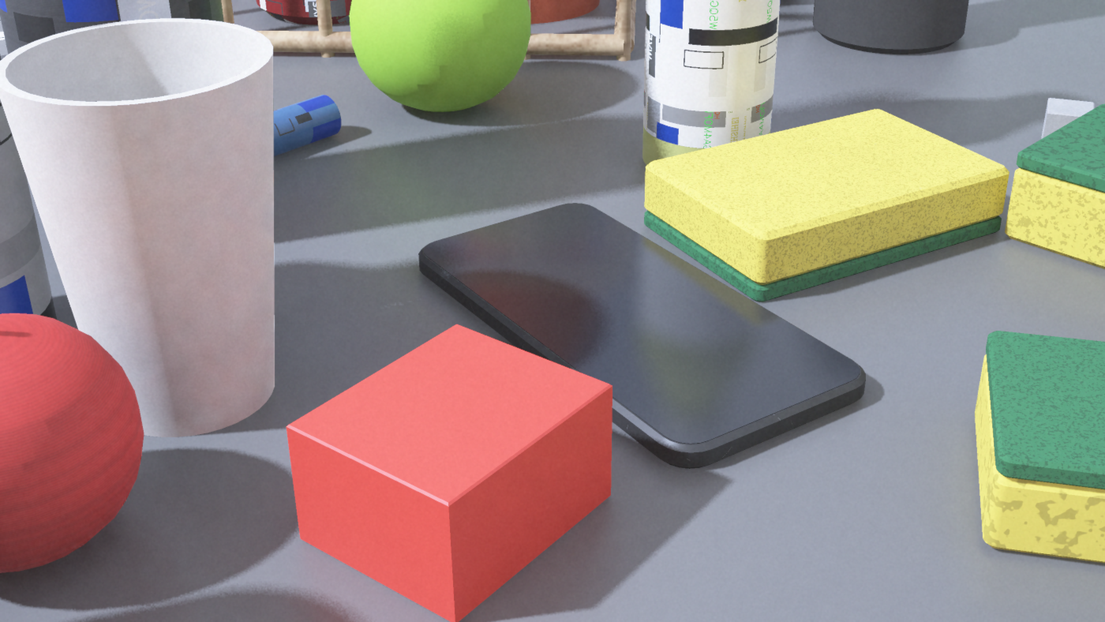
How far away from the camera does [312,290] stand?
473mm

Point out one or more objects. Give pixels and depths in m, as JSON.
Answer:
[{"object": "phone", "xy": [644, 331], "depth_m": 0.428}, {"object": "sponge", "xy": [822, 201], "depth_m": 0.471}]

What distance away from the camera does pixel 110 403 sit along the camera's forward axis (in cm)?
32.9

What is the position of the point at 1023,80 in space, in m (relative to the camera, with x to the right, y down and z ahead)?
(0.229, -0.112, 0.655)

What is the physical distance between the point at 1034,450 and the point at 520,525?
128mm

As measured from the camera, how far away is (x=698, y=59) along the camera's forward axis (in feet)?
1.73

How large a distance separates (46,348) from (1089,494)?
25.6 cm

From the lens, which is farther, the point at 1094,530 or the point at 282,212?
the point at 282,212

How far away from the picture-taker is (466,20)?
578 mm

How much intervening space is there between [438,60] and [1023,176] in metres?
0.25

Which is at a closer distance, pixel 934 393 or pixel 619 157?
pixel 934 393

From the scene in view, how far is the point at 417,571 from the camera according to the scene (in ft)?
1.06

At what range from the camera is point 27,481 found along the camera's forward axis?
0.31 metres

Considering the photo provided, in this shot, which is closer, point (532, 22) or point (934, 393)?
point (934, 393)

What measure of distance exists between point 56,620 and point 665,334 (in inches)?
7.77

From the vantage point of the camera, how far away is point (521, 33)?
0.60 meters

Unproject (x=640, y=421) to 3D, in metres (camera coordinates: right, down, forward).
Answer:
(0.025, 0.031, 0.385)

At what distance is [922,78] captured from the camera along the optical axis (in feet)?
2.16
